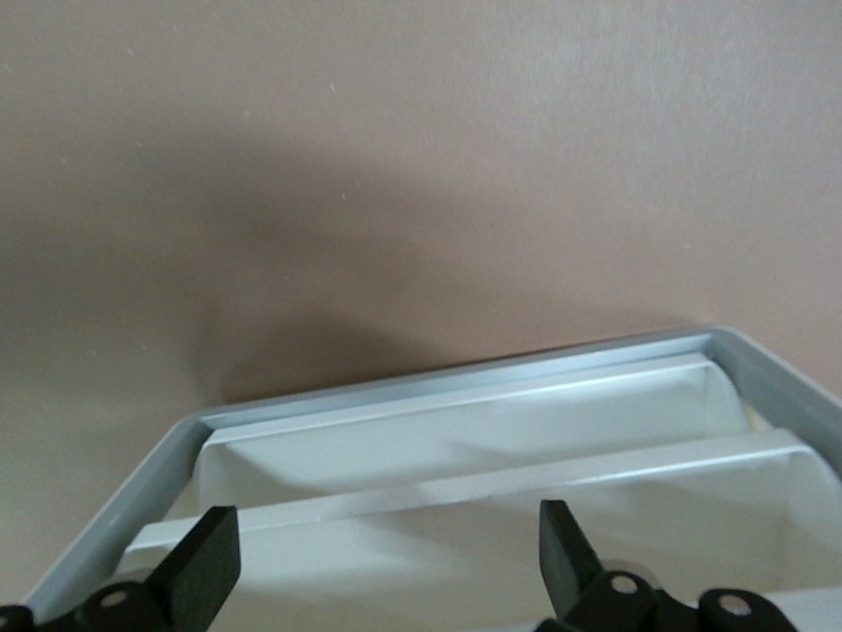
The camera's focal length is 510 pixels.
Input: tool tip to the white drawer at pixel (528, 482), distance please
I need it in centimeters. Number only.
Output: 4.6
